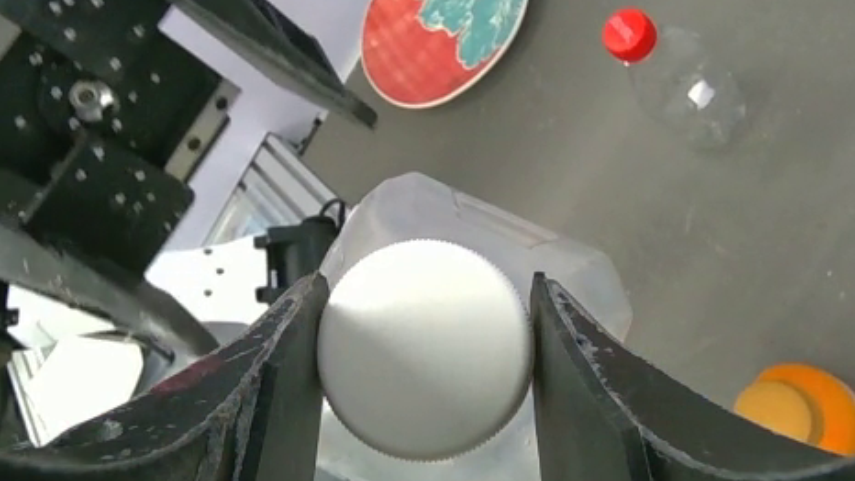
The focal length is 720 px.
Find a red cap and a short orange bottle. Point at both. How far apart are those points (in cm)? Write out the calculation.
Red cap: at (628, 33), depth ≈ 42.8 cm
Short orange bottle: at (795, 401), depth ≈ 35.7 cm
Gap across the image ≈ 20.9 cm
Depth gap = 42.8 − 35.7 = 7.1 cm
Distance = √(gap across the image² + depth gap²) = √(20.9² + 7.1²) = 22.1 cm
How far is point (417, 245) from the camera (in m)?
0.130
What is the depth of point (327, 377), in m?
0.124
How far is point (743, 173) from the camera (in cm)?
52.4
